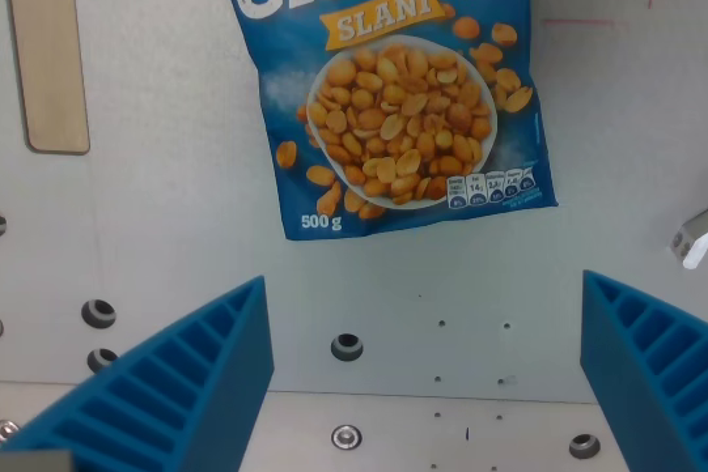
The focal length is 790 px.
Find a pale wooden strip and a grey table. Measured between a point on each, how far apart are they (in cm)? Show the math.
Pale wooden strip: pixel (45, 32), depth ~ 46.7 cm
Grey table: pixel (427, 307), depth ~ 55.5 cm
Offset across the image ~ 28.2 cm
Depth offset = 55.5 - 46.7 = 8.8 cm
Distance = sqrt(offset across the image**2 + depth offset**2) = sqrt(28.2**2 + 8.8**2) = 29.5 cm
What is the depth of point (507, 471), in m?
0.622
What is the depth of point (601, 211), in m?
0.524
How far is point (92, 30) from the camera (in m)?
0.467
